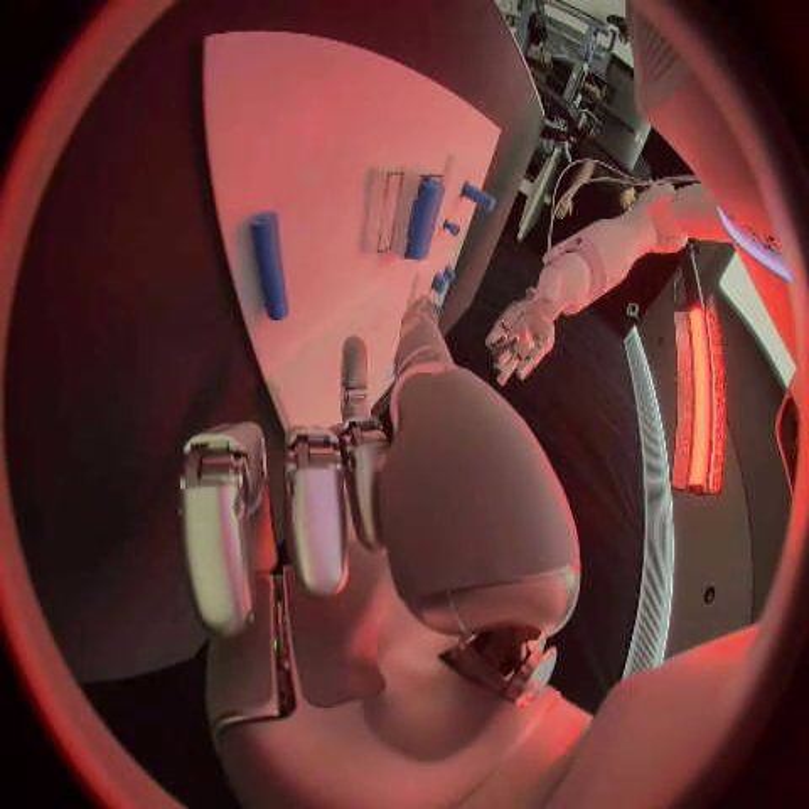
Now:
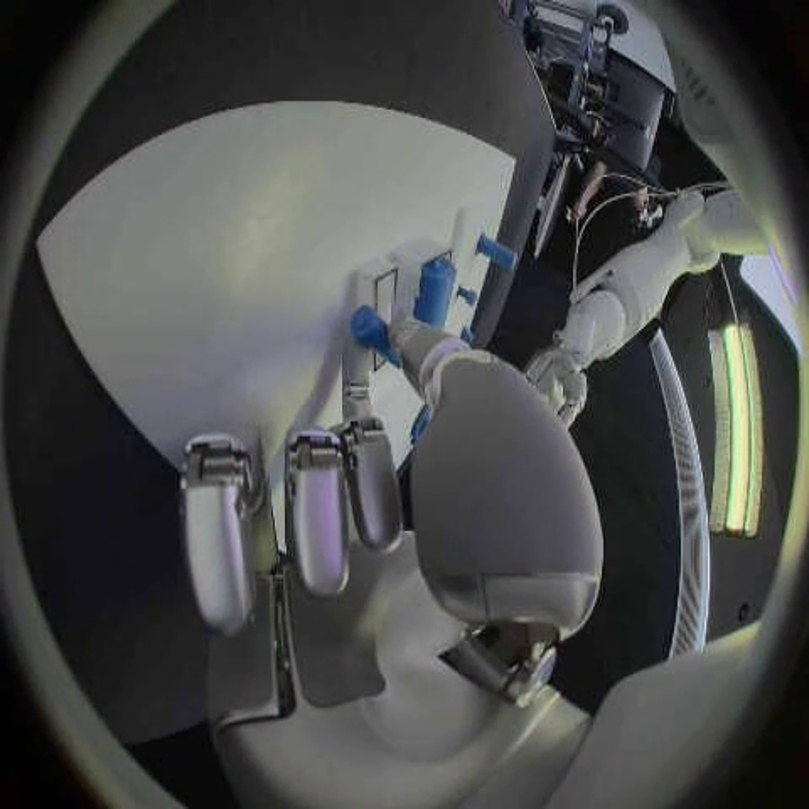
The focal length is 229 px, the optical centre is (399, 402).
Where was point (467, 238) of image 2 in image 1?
[454, 180]
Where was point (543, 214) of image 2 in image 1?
[529, 199]
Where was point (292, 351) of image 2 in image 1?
[325, 208]
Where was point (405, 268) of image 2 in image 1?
[408, 175]
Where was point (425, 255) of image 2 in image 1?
[423, 171]
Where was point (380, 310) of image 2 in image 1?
[388, 201]
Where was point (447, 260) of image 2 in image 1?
[439, 181]
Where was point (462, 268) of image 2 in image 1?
[448, 204]
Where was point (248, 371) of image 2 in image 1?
[295, 207]
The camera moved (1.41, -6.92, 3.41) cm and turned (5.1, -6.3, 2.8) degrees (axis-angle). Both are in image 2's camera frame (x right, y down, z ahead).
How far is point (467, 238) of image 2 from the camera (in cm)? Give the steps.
Same point in image 1: (454, 180)
Lens distortion: too large to triangulate
Estimated depth ≈ 20.2 cm
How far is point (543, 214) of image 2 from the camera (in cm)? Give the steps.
Same point in image 1: (529, 199)
Lens distortion: too large to triangulate
Estimated depth ≈ 115.8 cm
